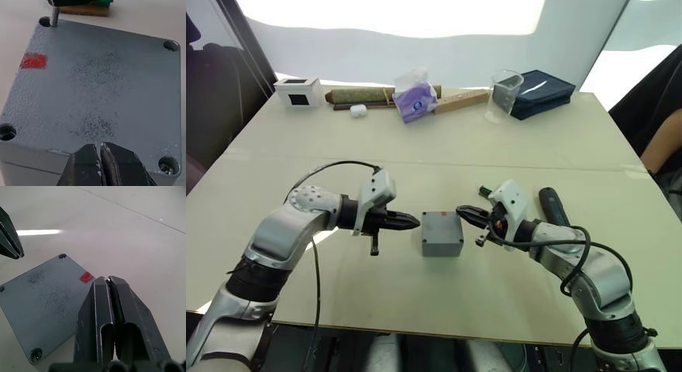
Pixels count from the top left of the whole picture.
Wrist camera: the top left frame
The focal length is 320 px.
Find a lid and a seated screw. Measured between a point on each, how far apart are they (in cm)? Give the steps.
Lid: at (93, 93), depth ~ 13.2 cm
Seated screw: at (166, 166), depth ~ 11.8 cm
Difference in the image plane ~ 3.9 cm
Depth difference = 13.2 - 11.8 = 1.4 cm
Total distance = sqrt(difference in the image plane**2 + depth difference**2) = sqrt(3.9**2 + 1.4**2) = 4.1 cm
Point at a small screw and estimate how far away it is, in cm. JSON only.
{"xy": [53, 18], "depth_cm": 14.4}
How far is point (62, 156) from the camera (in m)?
0.114
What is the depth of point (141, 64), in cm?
14.4
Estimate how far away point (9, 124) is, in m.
0.119
